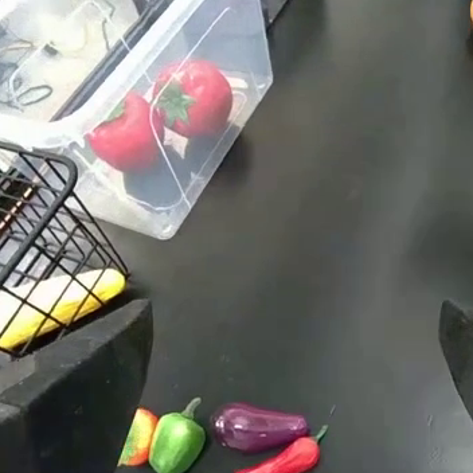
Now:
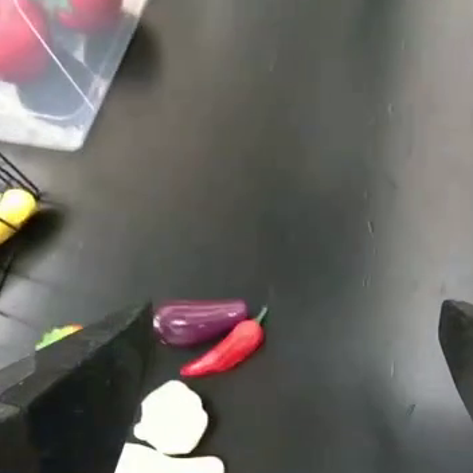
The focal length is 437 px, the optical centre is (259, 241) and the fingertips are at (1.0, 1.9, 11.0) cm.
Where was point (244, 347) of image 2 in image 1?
[299, 464]
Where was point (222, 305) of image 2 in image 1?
[282, 417]
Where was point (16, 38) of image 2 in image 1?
[137, 138]
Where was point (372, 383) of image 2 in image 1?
out of view
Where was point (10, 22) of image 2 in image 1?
[135, 125]
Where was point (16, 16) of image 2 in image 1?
[143, 122]
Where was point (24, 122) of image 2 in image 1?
[127, 207]
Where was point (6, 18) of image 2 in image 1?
[133, 122]
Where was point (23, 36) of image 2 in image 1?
[143, 137]
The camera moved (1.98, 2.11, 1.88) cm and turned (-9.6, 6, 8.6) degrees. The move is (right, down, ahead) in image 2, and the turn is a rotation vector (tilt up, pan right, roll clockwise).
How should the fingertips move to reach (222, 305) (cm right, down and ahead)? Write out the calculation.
In image 1: (282, 417)
Lens distortion: small
Without the rotation = (282, 417) rotated by (9.6, -6, -8.6) degrees = (256, 335)
Parallax in x = 256 − 222 = 34 px
Pixels from centre = 256 − 259 = -3 px
Depth = (focal length × move right − pixels from centre × move ahead) ÷ parallax = (437 × 1.98 − (-3) × 1.88) ÷ 34 = (865.26 − (-5.64)) ÷ 34 = 870.9 ÷ 34 = 25.6 cm
Right of the camera = (x − centre x) × depth ÷ focal length = (222 − 259) × 25.6 ÷ 437 = -2.2 cm
Down from the camera = (y − centre y) × depth ÷ focal length = (305 − 241) × 25.6 ÷ 437 = 3.7 cm
Offset = (right, down, depth) − fingertips = (-2.2, 3.7, 25.6) − (1.0, 1.9, 11.0) = (-3.2, 1.8, 14.6) cm
Between the fingers? no
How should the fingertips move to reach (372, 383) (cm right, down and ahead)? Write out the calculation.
In image 1: out of view, so can't triangulate
Depth by eye ≈ 23.0 cm
Right of the camera = (x − centre x) × depth ÷ focal length = (372 − 259) × 23.0 ÷ 437 = 5.9 cm
Down from the camera = (y − centre y) × depth ÷ focal length = (383 − 241) × 23.0 ÷ 437 = 7.5 cm
Offset = (right, down, depth) − fingertips = (5.9, 7.5, 23.0) − (1.0, 1.9, 11.0) = (4.9, 5.6, 12.0) cm
Between the fingers? no
